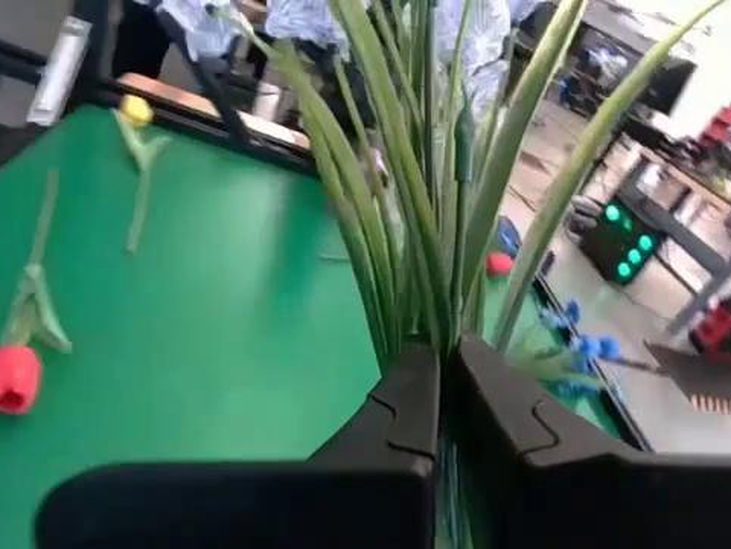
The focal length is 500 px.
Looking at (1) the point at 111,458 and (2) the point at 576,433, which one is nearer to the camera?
(2) the point at 576,433

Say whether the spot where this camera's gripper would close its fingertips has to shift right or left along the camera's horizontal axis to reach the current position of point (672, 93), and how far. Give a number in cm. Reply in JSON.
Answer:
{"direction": "right", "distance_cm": 240.4}

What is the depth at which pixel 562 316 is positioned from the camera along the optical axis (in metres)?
0.668

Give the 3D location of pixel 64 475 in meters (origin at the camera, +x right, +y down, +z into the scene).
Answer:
(-0.187, 0.125, 0.319)

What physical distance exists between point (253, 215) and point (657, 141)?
416.0cm

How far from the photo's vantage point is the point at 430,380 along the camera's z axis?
0.256 ft

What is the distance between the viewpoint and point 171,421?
376 mm

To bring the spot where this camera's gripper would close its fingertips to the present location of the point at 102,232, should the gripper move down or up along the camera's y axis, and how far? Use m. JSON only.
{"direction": "up", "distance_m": 0.061}

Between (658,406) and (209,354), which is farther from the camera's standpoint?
(658,406)

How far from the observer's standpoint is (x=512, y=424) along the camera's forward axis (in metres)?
0.066

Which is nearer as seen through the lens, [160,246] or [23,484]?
[23,484]

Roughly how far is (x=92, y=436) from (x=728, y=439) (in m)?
3.034

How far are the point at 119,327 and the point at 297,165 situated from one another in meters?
0.451

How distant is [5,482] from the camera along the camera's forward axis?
30.5 centimetres

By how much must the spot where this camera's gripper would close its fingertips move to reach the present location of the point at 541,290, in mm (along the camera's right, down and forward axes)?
(276, 8, 694)

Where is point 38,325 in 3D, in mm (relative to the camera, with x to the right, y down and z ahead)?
(-247, 39, 389)

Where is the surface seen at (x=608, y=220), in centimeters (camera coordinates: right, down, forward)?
(193.6, -43.0, 377.6)

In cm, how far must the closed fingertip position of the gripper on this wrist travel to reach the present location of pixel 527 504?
4.8

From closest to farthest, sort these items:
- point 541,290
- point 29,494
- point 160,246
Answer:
point 29,494
point 160,246
point 541,290

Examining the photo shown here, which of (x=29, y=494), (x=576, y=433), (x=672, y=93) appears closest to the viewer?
(x=576, y=433)

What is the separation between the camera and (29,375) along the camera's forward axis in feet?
1.089

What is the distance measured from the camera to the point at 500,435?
0.068 m

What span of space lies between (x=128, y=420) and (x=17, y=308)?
0.131m

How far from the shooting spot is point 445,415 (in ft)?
0.310

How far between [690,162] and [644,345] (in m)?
1.622

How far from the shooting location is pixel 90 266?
47.2 centimetres
